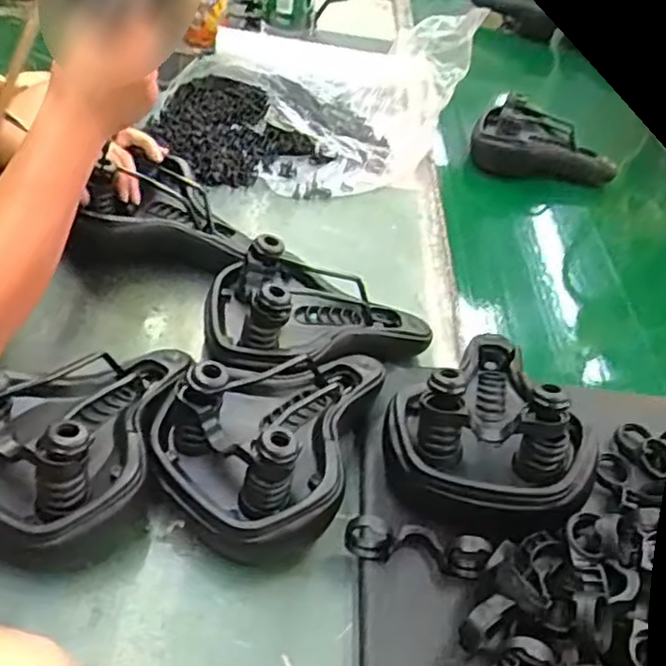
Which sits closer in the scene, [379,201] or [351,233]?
[351,233]

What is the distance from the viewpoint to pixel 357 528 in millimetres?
602

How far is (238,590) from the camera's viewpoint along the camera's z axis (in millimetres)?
596

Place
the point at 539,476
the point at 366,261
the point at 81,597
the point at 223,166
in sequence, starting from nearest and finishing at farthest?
1. the point at 81,597
2. the point at 539,476
3. the point at 366,261
4. the point at 223,166

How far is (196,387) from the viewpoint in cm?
60.4

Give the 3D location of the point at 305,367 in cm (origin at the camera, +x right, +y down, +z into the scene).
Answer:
(-2.7, 3.3, 69.1)

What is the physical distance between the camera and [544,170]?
1.208m

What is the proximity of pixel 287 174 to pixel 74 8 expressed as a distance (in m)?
0.461

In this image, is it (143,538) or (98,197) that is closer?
(143,538)

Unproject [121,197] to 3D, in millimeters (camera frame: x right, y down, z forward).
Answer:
(-260, -167, 878)

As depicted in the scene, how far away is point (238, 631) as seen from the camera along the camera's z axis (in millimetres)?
569

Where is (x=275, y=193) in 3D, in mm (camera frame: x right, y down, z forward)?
(-87, -209, 1072)

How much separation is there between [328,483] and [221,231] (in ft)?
1.373

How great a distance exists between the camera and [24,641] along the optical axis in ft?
1.453

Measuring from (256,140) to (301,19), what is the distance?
37.5 cm

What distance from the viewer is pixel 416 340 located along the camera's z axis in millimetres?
799

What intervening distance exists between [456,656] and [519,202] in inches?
35.62

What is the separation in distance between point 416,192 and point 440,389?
57.4cm

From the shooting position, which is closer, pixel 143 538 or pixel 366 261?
pixel 143 538

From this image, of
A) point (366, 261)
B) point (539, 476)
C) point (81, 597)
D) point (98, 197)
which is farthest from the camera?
point (366, 261)

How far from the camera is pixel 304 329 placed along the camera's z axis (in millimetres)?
764

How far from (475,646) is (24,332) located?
1.876ft

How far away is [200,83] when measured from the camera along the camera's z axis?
4.238ft
